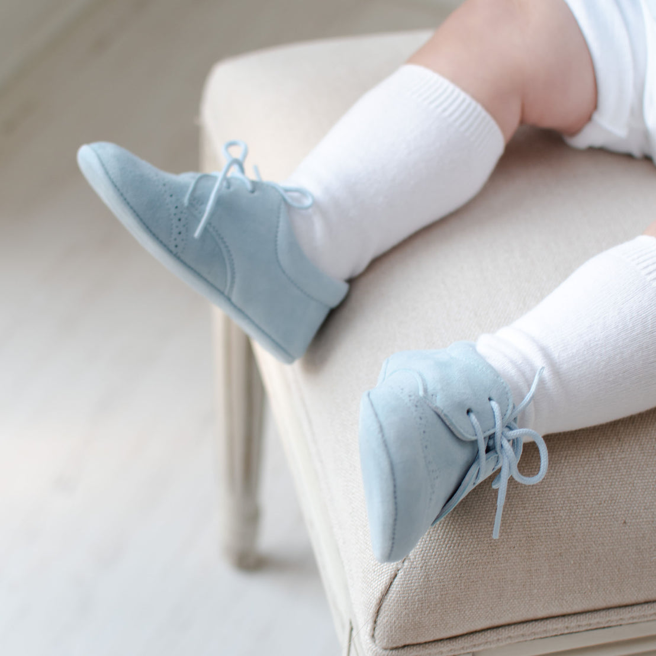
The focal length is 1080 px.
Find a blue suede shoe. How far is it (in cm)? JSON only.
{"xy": [223, 241], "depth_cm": 40.7}
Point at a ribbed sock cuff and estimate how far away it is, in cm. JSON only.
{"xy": [453, 105], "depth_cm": 43.1}
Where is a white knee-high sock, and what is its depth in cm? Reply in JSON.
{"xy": [393, 169], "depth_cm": 42.7}
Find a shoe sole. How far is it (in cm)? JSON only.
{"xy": [164, 254], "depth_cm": 40.1}
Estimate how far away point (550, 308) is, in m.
0.386
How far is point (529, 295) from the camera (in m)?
0.415
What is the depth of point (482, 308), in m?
0.413
